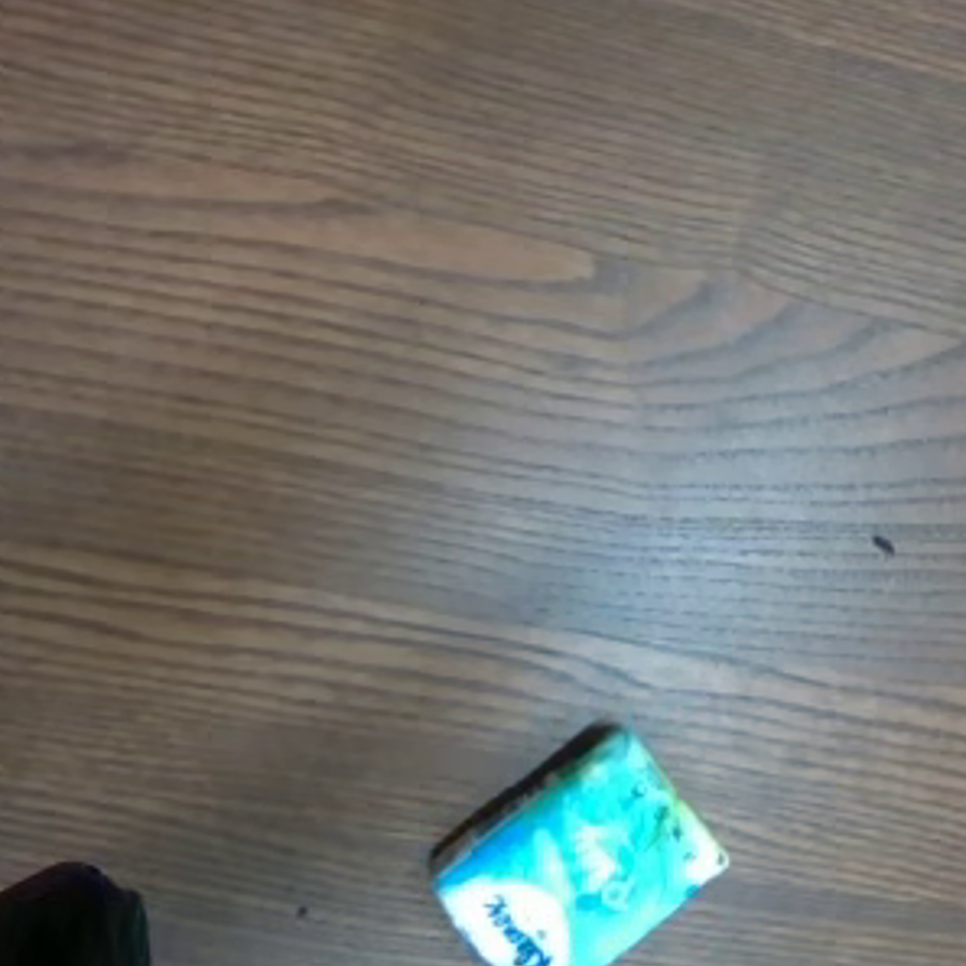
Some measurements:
the teal tissue pack at (574,866) z distance from camera ... 0.310 m
width of the teal tissue pack at (574,866) ... 0.075 m
